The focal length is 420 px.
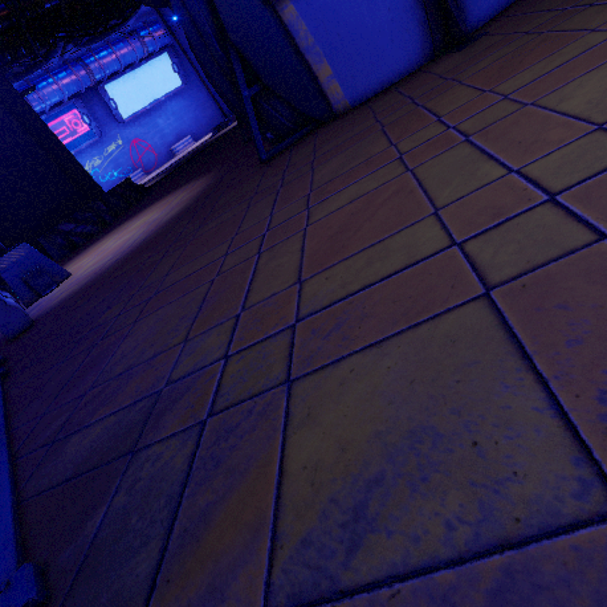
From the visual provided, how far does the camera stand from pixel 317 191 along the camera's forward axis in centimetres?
397

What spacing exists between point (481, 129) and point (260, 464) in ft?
8.72

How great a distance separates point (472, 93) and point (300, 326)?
297cm

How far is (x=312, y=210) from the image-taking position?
3.60 meters

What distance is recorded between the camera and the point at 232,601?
116cm

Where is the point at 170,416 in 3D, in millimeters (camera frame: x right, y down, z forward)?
(-654, 566, 2164)

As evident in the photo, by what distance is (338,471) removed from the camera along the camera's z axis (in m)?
1.30

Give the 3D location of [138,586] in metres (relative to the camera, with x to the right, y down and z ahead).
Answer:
(-0.53, 0.91, 1.40)

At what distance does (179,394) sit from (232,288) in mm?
1049

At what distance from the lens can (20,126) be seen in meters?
16.2

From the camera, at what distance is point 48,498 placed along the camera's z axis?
7.23ft

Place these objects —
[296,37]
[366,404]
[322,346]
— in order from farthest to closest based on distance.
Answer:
[296,37] → [322,346] → [366,404]

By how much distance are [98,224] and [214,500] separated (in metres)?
15.9

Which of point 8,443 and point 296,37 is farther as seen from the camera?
point 296,37

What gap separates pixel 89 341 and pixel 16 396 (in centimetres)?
76

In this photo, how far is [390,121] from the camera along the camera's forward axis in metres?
4.60

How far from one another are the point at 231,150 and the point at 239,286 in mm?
10722

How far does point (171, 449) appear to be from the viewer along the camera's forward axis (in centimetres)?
192

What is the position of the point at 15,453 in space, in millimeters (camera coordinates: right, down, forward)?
(-1888, 996, 2952)

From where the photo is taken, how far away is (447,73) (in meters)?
4.94

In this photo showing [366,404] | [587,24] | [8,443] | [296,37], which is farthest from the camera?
[296,37]

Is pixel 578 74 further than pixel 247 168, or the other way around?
pixel 247 168

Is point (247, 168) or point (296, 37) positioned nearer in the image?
point (296, 37)
